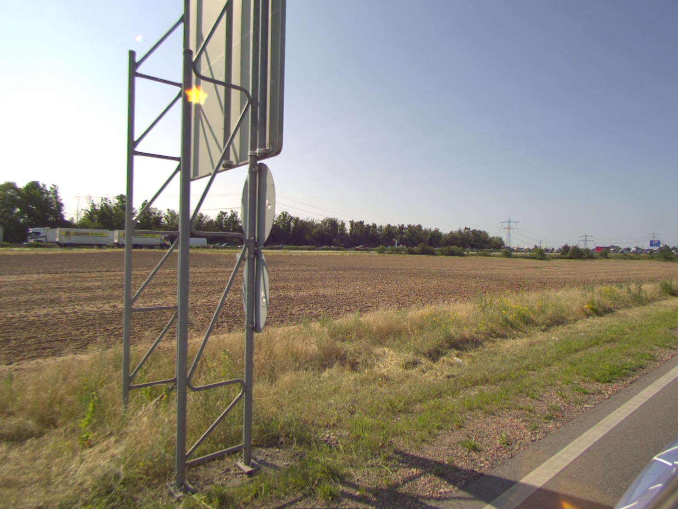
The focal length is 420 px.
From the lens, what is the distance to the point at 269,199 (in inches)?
120

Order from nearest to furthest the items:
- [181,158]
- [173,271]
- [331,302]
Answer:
[181,158]
[331,302]
[173,271]

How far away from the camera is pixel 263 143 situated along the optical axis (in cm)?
313

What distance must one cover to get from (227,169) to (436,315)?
6.74m

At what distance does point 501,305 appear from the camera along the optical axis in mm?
9937

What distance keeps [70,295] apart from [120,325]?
5.06 m

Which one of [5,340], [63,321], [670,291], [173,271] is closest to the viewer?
[5,340]

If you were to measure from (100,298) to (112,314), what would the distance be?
2817 mm

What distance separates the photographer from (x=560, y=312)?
9905mm

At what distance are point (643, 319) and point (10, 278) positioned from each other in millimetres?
22385

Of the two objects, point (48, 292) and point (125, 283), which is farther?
point (125, 283)

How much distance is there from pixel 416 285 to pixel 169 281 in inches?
432

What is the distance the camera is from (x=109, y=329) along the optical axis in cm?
821

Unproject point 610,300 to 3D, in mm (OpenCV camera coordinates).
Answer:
(7970, 1280, 12564)

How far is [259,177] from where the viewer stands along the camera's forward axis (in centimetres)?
303

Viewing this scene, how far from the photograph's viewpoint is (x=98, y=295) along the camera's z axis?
12309mm

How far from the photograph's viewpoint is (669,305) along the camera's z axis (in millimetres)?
13004

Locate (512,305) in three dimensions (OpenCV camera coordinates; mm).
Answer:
(3977, 1129, 9768)

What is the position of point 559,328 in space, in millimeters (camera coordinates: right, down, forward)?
(4437, 1446, 8622)

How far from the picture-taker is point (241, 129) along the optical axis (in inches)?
116

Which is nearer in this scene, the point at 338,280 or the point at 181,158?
the point at 181,158

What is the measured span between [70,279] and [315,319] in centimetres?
1256

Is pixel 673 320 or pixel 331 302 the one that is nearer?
pixel 673 320
